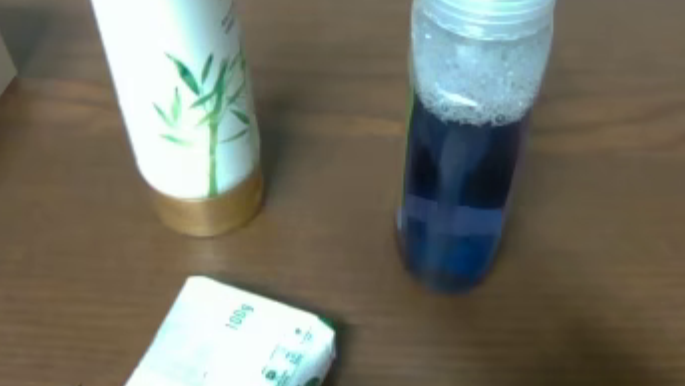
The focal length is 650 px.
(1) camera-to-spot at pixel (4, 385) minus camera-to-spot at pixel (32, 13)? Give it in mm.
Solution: -154 mm
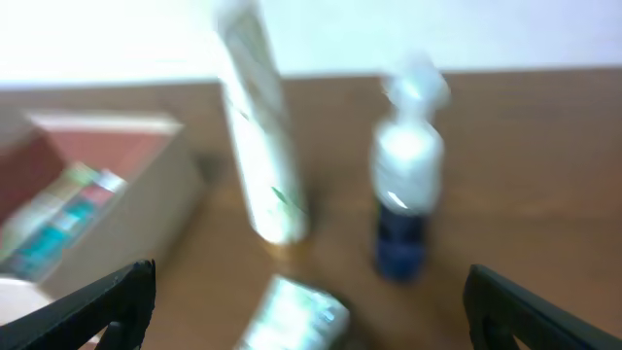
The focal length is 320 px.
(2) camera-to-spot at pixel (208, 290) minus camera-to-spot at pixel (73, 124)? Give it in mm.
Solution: -79 mm
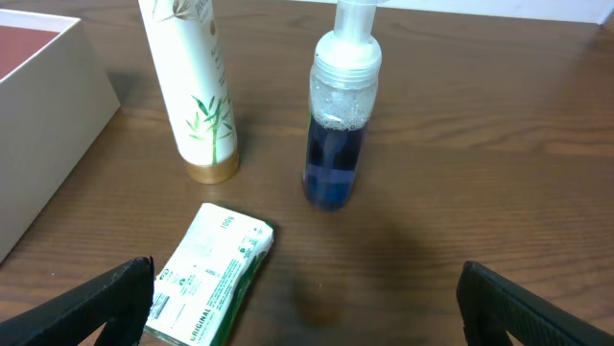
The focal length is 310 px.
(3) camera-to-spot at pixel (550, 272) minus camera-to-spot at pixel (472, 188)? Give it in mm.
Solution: -50 mm
